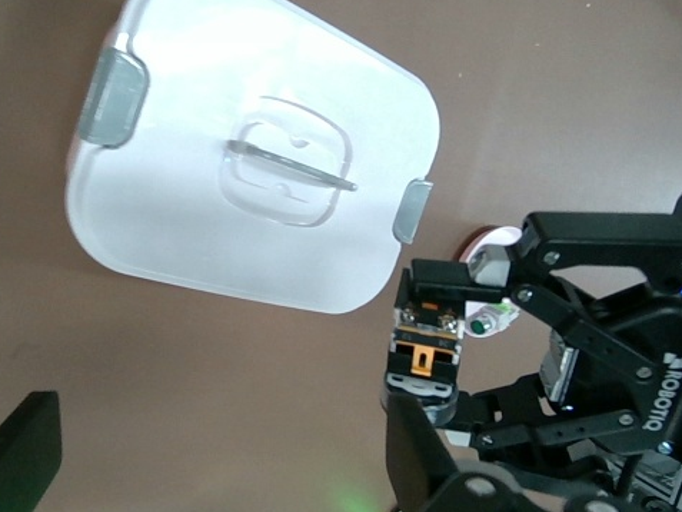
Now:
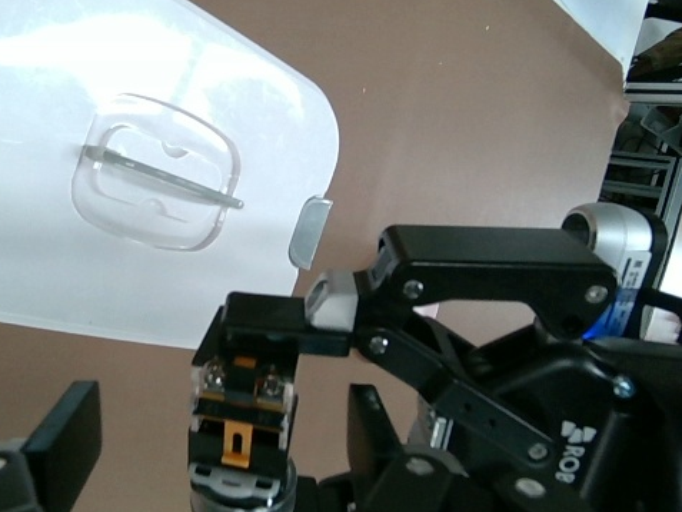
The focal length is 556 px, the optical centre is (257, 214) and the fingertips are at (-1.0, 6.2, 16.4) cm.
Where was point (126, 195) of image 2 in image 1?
[260, 180]
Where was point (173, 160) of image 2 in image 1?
[297, 150]
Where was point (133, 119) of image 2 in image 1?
[266, 116]
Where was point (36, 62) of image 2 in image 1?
[195, 75]
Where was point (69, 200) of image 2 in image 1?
[216, 186]
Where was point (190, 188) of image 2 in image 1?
[313, 173]
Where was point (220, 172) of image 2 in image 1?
[336, 159]
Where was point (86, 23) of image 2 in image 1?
[233, 40]
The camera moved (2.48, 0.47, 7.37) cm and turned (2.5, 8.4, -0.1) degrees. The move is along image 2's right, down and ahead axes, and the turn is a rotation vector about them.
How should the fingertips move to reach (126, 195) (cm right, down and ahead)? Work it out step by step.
In image 1: (260, 180)
Lens distortion: small
Without the rotation = (260, 180) rotated by (-2.5, -8.4, 0.1) degrees = (178, 204)
Disparity in x = 178 - 126 = 52 px
Pixels from centre = 178 - 257 = -79 px
Depth = (focal length · move right - pixels from centre · move ahead) / disparity = (556 · 2.48 - (-79) · 7.37) / 52 = (1378.88 - (-582.23)) / 52 = 1961.11 / 52 = 37.7 cm
Right of the camera = (x - centre x) · depth / focal length = (126 - 257) · 37.7 / 556 = -8.9 cm
Down from the camera = (y - centre y) · depth / focal length = (195 - 214) · 37.7 / 556 = -1.3 cm
From the fingertips = (right, down, depth) - fingertips = (-8.9, -1.3, 37.7) - (-1.0, 6.2, 16.4) = (-7.9, -7.5, 21.3) cm
Between the fingers? no
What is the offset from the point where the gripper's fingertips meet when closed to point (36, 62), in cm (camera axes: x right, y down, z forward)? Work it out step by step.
In image 1: (195, 75)
Lens distortion: small
Without the rotation = (195, 75) rotated by (-2.5, -8.4, 0.1) degrees = (112, 97)
Disparity in x = 112 - 36 = 76 px
Pixels from centre = 112 - 257 = -145 px
Depth = (focal length · move right - pixels from centre · move ahead) / disparity = (556 · 2.48 - (-145) · 7.37) / 76 = (1378.88 - (-1068.65)) / 76 = 2447.53 / 76 = 32.2 cm
Right of the camera = (x - centre x) · depth / focal length = (36 - 257) · 32.2 / 556 = -12.8 cm
Down from the camera = (y - centre y) · depth / focal length = (62 - 214) · 32.2 / 556 = -8.8 cm
From the fingertips = (right, down, depth) - fingertips = (-12.8, -8.8, 32.2) - (-1.0, 6.2, 16.4) = (-11.8, -15.0, 15.8) cm
Between the fingers? no
